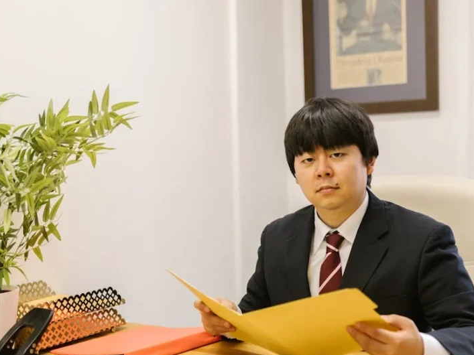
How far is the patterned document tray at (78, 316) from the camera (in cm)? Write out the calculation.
Endpoints: (17, 305), (125, 302)
Real size ≈ 24.1 cm
Size in pixels = sqrt((125 - 17)^2 + (305 - 302)^2) = 108 px
Focal length ≈ 650 px
Distance = focal length * real size / size in pixels = 650 * 24.1 / 108 = 145.0 cm
